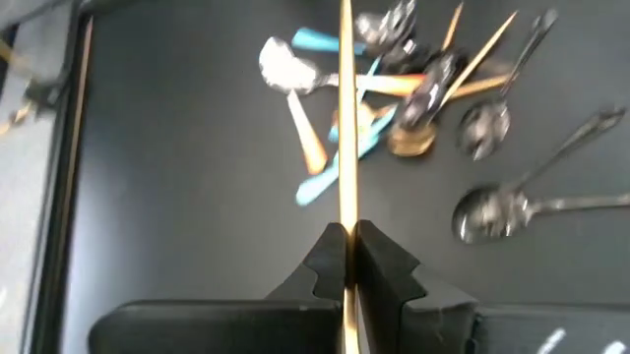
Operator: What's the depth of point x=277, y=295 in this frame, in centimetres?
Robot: About 6.0 centimetres.
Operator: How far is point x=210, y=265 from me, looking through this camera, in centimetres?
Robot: About 32.3 centimetres.
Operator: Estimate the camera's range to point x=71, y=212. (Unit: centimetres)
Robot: About 40.5 centimetres.
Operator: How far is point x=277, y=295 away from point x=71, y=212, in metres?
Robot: About 0.464 metres.
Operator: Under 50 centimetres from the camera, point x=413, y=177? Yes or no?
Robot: Yes.
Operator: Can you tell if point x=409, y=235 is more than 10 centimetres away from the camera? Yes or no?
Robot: Yes.
